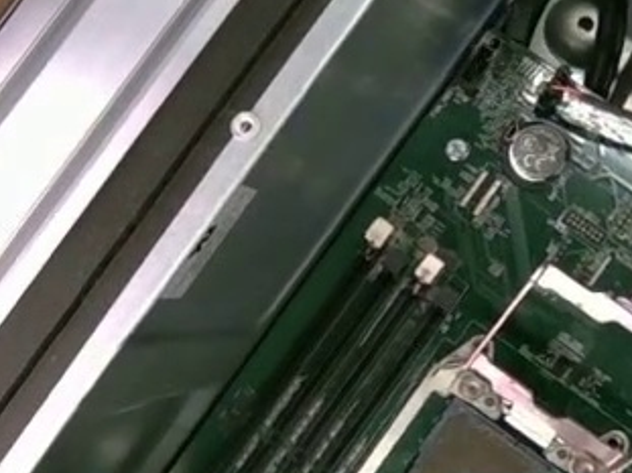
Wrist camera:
Q1. Please report the distance between the lens and point 297,222.
A1. 23.8cm

Q2. Between point 181,181 and point 246,305, how far is it?
A2. 11.5cm

Q3. How far is point 66,246 to point 460,431?
A3. 16.9cm

Q4. What depth does the camera see point 545,169 at?
A4. 26.8cm

Q5. Which is further into the scene, point 246,305 or point 181,181?
A5. Point 246,305

Q6. Range to point 66,246?
A6. 13.9cm

